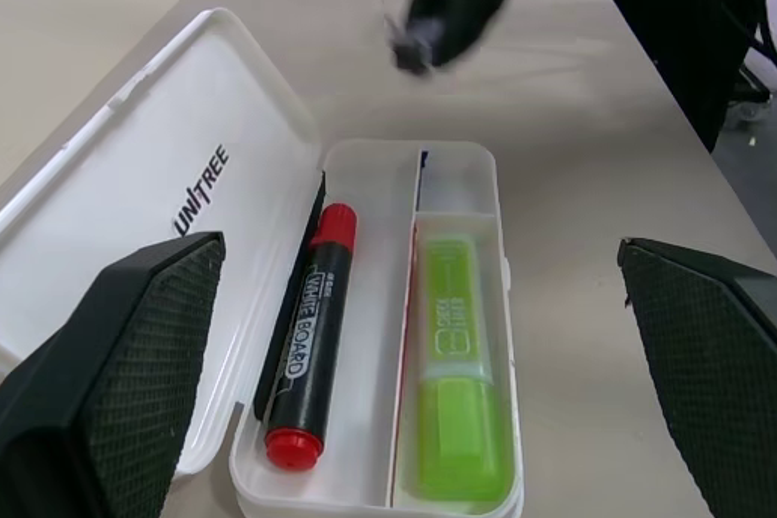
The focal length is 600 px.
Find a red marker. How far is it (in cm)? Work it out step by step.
Location: (304, 374)
Opposite edges: (289, 333), (337, 340)
Apparent size = √((337 − 289)² + (340 − 333)²) = 49 px
Real size ≈ 1.7 cm
Distance from the camera = focal length × real size / apparent size = 600 × 1.7 / 49 = 20.8 cm
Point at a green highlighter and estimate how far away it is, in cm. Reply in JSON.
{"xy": [463, 467], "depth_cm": 16.8}
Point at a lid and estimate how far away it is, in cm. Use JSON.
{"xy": [205, 143], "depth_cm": 21.1}
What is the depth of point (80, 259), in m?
0.150
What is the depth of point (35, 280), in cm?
13.7
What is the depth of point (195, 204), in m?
0.195
